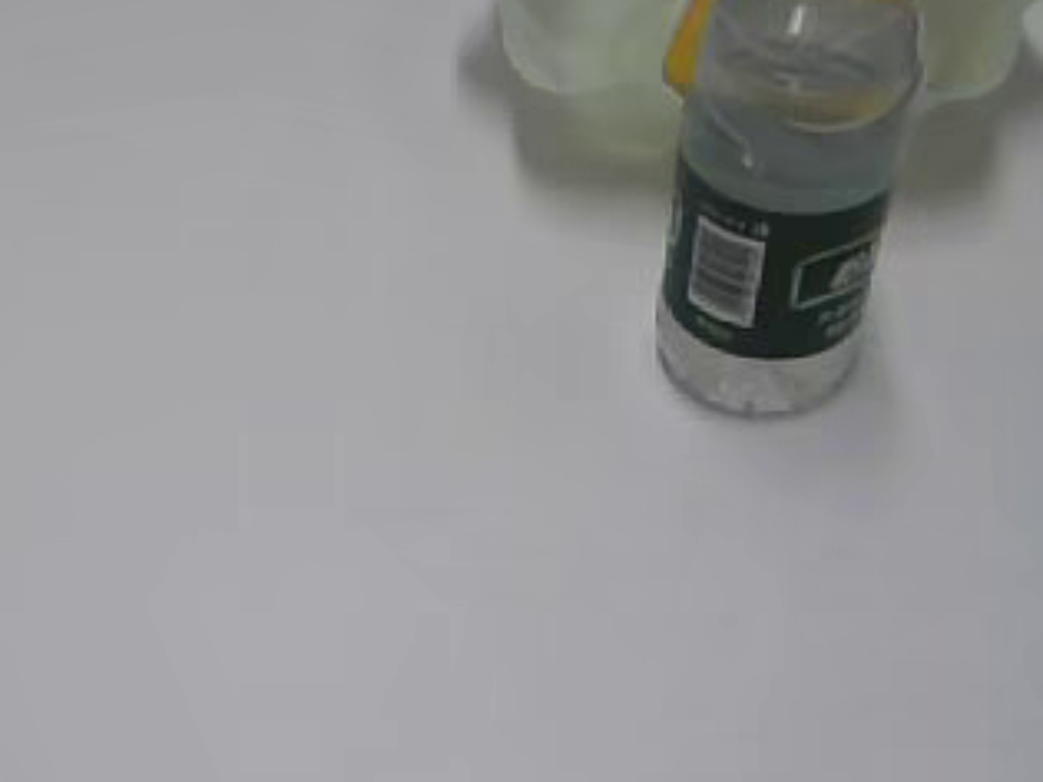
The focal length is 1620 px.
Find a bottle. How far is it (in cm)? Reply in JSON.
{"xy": [806, 64], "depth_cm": 39.3}
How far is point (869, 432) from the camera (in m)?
0.469
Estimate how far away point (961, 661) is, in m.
0.416
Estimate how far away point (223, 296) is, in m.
0.511
